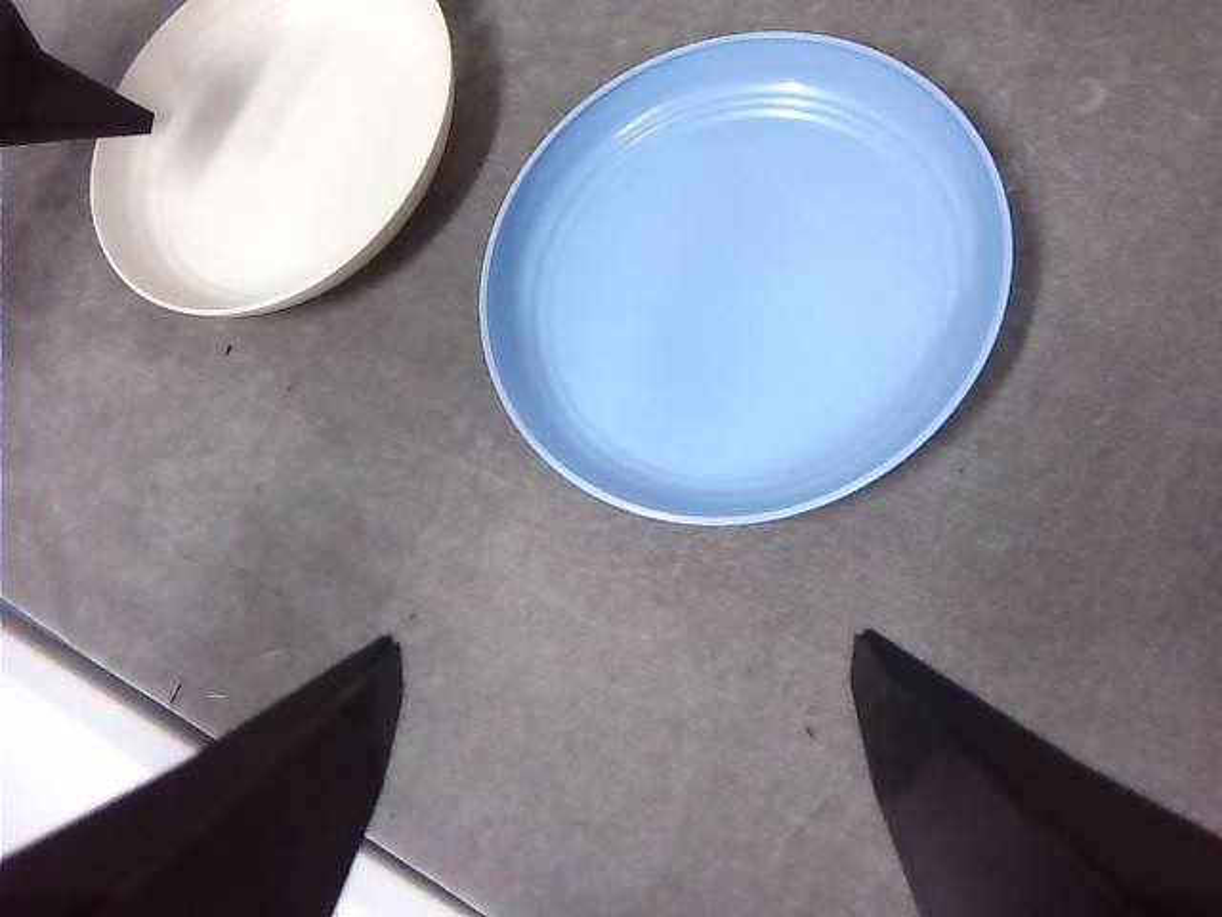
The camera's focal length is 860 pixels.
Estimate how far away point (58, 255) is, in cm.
46.8
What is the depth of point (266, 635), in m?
0.367
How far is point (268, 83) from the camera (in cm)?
44.7
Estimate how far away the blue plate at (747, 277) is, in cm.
32.8
